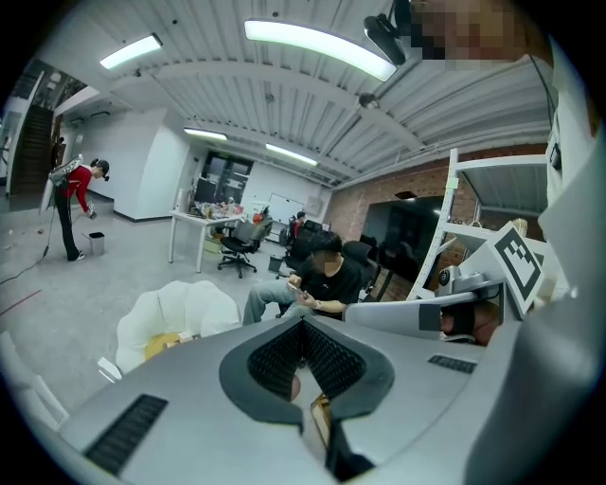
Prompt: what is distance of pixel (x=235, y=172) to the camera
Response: ~459.3 cm.

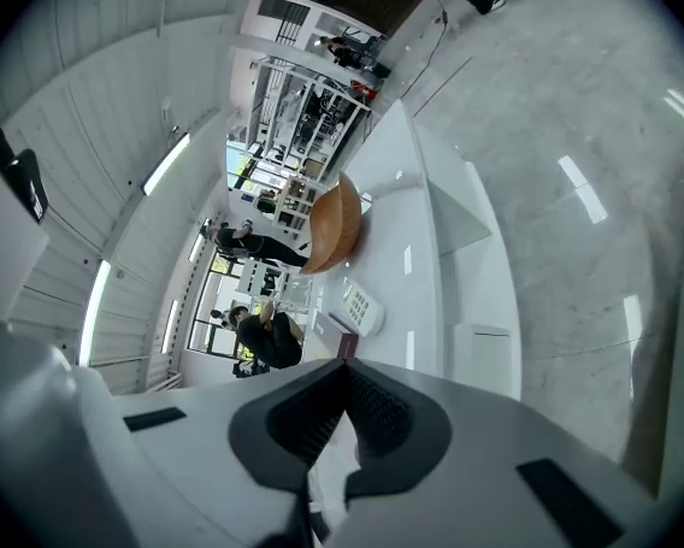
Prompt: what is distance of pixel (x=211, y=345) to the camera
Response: ~414.3 cm.

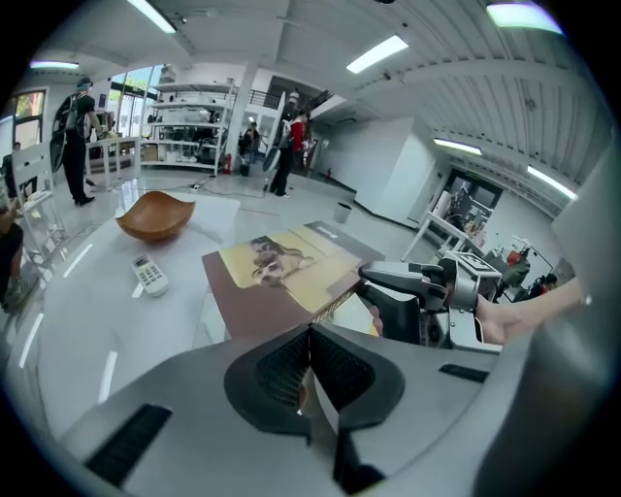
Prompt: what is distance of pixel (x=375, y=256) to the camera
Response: ~21.2 cm.

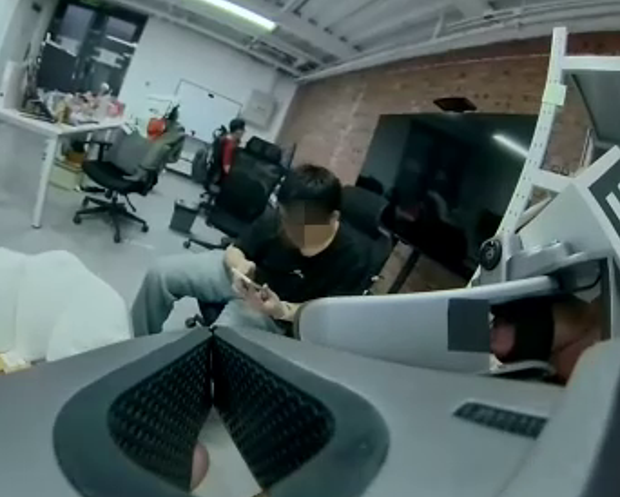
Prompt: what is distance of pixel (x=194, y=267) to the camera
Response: ~106.1 cm.

